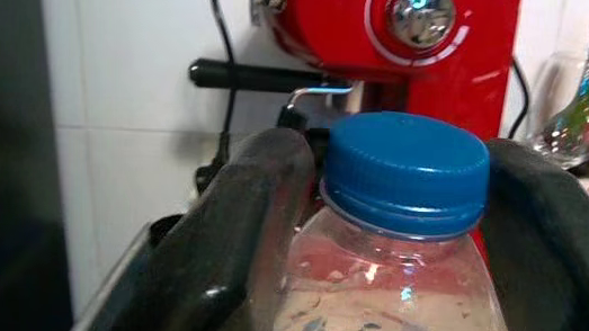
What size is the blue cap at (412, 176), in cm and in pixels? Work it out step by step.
Real span ≈ 3.0 cm
Edge pixels: (325, 161), (486, 189)
Span in pixels = √((486 - 325)² + (189 - 161)²) = 163 px
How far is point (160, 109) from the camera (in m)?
0.554
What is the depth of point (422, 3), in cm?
31.6
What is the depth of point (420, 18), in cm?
31.8
